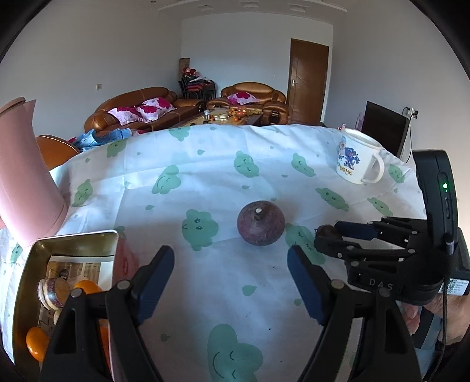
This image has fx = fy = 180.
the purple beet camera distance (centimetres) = 17.4
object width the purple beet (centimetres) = 5.1
